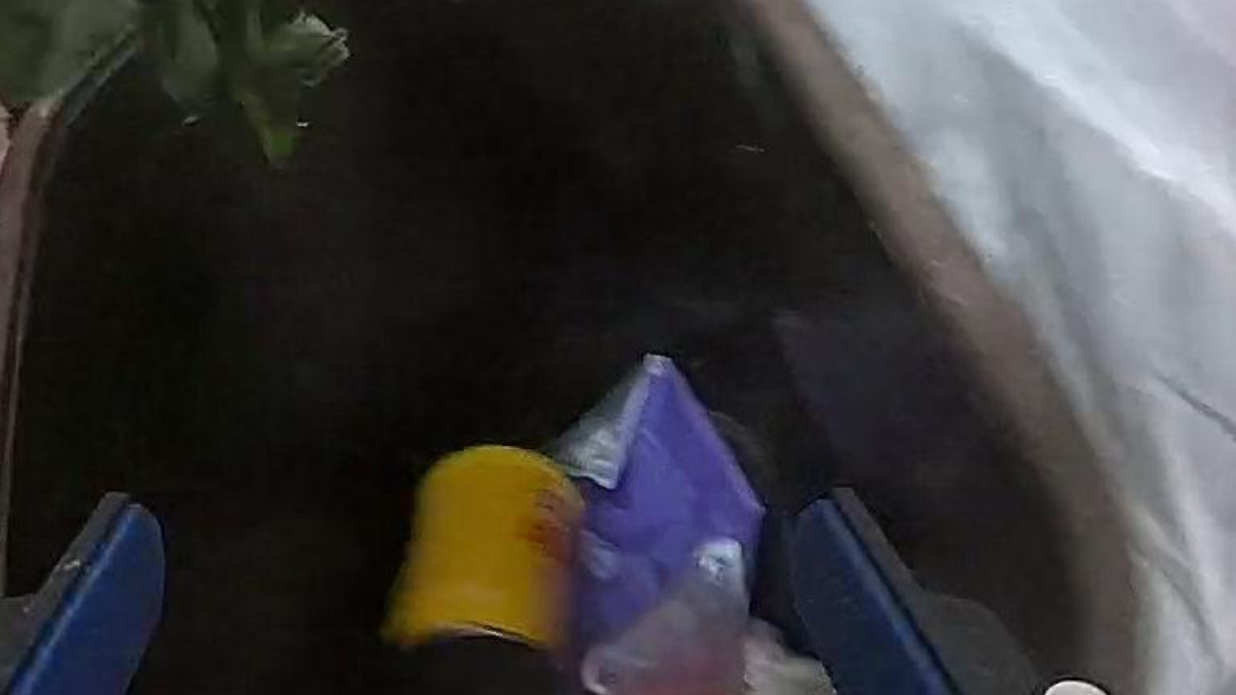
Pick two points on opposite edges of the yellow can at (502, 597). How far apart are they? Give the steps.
Physical span ~ 6.4 cm
Edges: (398, 584), (566, 606)
Apparent span = sqrt((566 - 398)**2 + (606 - 584)**2) = 169 px
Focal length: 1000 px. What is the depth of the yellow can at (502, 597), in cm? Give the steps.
Distance = focal length * physical span / apparent span = 1000 * 6.4 / 169 = 37.9 cm
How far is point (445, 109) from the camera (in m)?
0.332
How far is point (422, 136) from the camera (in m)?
0.338
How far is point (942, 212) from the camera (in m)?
0.161
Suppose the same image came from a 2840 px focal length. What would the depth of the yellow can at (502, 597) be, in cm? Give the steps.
Distance = focal length * physical span / apparent span = 2840 * 6.4 / 169 = 107.6 cm
